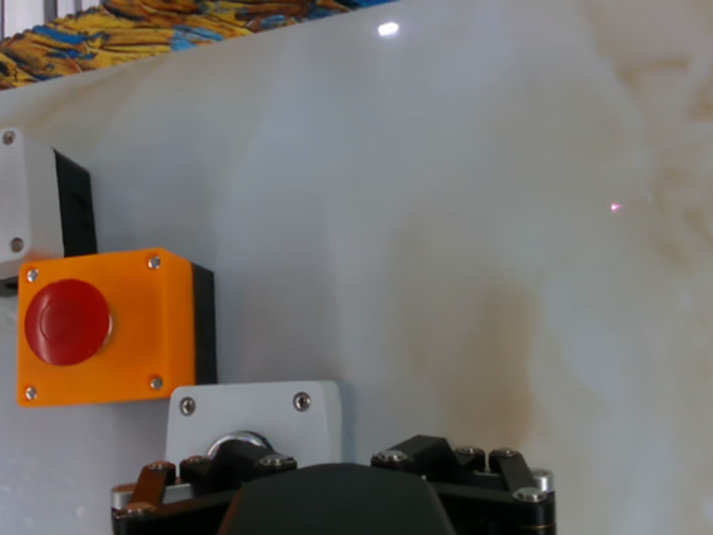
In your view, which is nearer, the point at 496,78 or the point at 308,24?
the point at 496,78

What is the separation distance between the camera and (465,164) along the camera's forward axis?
14.70 inches

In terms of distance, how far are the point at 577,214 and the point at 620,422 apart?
0.354 feet

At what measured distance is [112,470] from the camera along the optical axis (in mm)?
377

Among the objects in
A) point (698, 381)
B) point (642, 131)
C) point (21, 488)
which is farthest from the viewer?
point (21, 488)

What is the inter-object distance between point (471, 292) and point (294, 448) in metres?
0.13

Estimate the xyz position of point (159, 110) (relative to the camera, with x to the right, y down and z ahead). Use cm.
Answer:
(-12.1, -9.7, 41.3)

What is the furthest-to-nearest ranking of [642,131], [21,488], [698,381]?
1. [21,488]
2. [642,131]
3. [698,381]

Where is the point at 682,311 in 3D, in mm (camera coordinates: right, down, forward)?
(162, 22, 340)

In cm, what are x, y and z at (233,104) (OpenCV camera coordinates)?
(-7.4, -9.8, 40.5)

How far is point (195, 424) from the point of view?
11.72 inches

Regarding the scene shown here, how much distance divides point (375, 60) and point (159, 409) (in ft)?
0.78

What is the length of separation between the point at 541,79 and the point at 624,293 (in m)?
0.12

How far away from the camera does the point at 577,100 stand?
0.37 metres

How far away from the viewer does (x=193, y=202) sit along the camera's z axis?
39.9 cm

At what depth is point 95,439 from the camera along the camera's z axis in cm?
38.2

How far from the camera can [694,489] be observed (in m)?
0.32

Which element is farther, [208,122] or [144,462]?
[208,122]

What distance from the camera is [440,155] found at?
0.38 metres

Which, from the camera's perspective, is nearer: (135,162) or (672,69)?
(672,69)

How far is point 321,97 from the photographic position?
0.40m

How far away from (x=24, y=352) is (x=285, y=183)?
165 mm

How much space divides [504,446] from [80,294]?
0.22 metres
